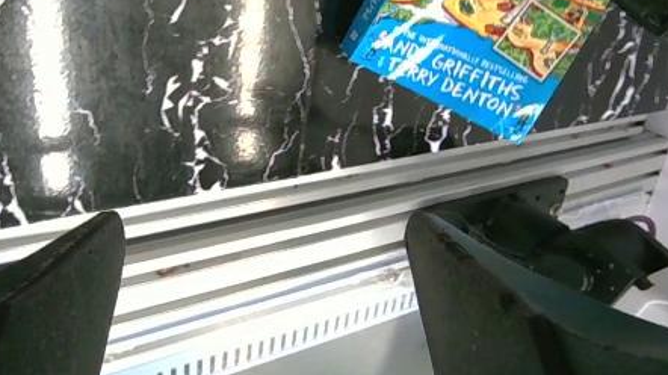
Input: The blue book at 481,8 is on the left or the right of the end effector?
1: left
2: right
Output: 2
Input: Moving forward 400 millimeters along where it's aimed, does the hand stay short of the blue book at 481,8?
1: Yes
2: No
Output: 2
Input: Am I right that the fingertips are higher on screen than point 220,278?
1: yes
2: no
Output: 1
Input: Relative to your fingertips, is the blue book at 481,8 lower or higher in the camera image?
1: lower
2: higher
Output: 2
